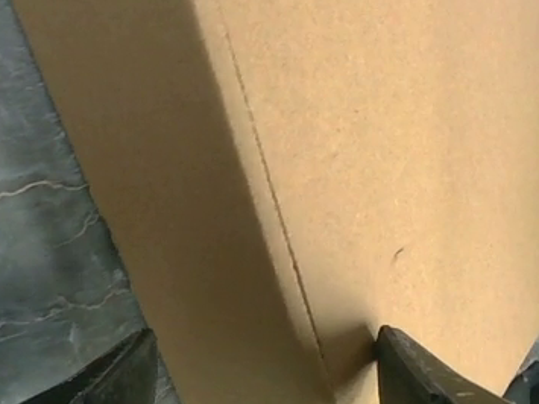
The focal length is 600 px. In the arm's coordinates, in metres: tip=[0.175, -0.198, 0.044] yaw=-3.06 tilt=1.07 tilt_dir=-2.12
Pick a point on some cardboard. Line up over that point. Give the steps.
Cardboard: at (328, 107)
Going straight down, the gripper lands at: (264, 343)
Error right in the image ≈ -0.002 m
Error up in the image ≈ 0.055 m
Image right, in the arm's axes = (cos(yaw), sin(yaw)) = (cos(-3.06), sin(-3.06)) = (-0.997, -0.082)
Image up, in the arm's axes = (-sin(yaw), cos(yaw)) = (0.082, -0.997)
Move = error right × image right + error up × image up = -0.002 × (-0.997, -0.082) + 0.055 × (0.082, -0.997) = (0.007, -0.055) m
Goal = tip + move = (0.175, -0.198) + (0.007, -0.055) = (0.182, -0.253) m
Length of the move = √(0.007² + (-0.055)²) = 0.055 m
Lined up before moving (within 0.02 m)? 0.055 ≥ 0.02, so no
